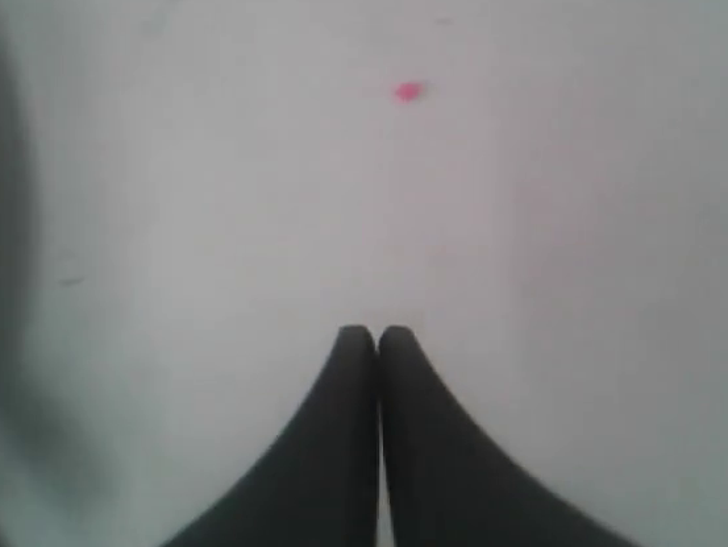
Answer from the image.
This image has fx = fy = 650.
distance camera to the spot at pixel <381, 236>	0.18 meters
viewer distance to the spot at pixel <302, 215>	0.18 meters
viewer distance to the spot at pixel <623, 281>	0.16 meters
range the spot at pixel <275, 539> to the spot at pixel <381, 236>	0.12 meters
camera depth of the spot at pixel <94, 287>	0.20 meters
measured depth of the spot at pixel <677, 185>	0.16 meters
the spot at pixel <177, 519> depth estimate	0.20 meters
the spot at pixel <302, 215> distance from the spot at pixel <677, 185>	0.10 meters
